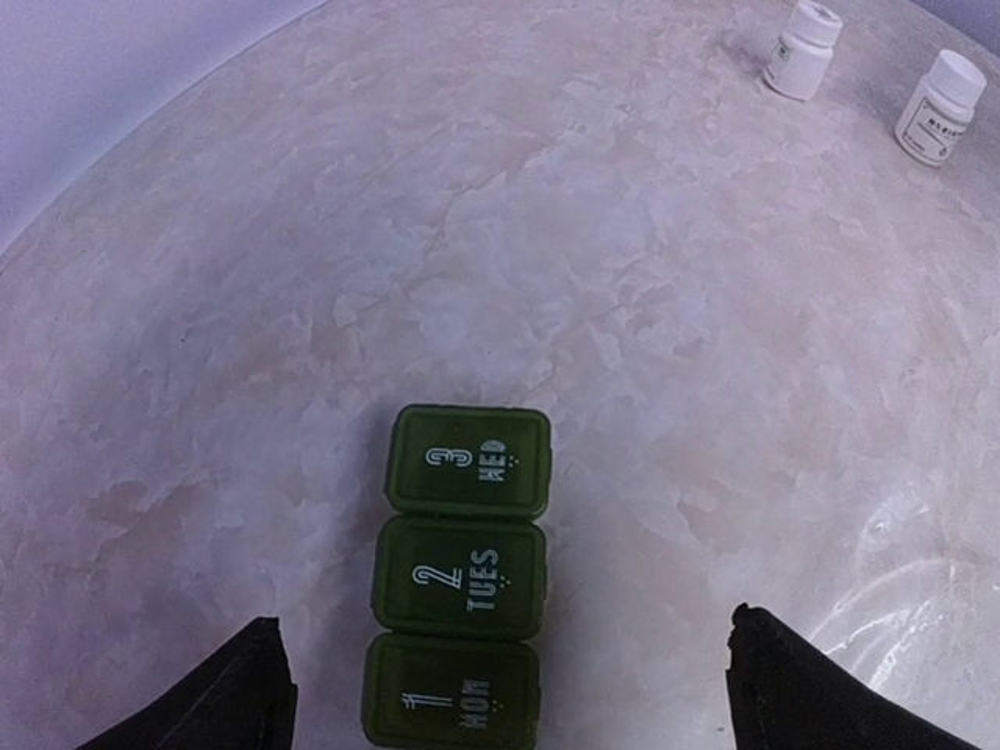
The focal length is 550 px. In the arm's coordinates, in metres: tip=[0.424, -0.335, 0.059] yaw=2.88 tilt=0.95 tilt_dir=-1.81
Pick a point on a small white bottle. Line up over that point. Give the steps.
Small white bottle: at (800, 61)
Spot straight below the gripper: (512, 648)
Error right in the picture ≈ 0.152 m
Error up in the picture ≈ 0.238 m
Picture right, in the arm's axes = (cos(yaw), sin(yaw)) = (cos(2.88), sin(2.88)) = (-0.966, 0.259)
Picture up, in the arm's axes = (-sin(yaw), cos(yaw)) = (-0.259, -0.966)
Move = error right × picture right + error up × picture up = 0.152 × (-0.966, 0.259) + 0.238 × (-0.259, -0.966) = (-0.208, -0.191) m
Goal = tip + move = (0.424, -0.335) + (-0.208, -0.191) = (0.216, -0.526) m
Distance to move = √((-0.208)² + (-0.191)²) = 0.282 m
Already lined up (within 0.02 m)? 0.282 ≥ 0.02, so no
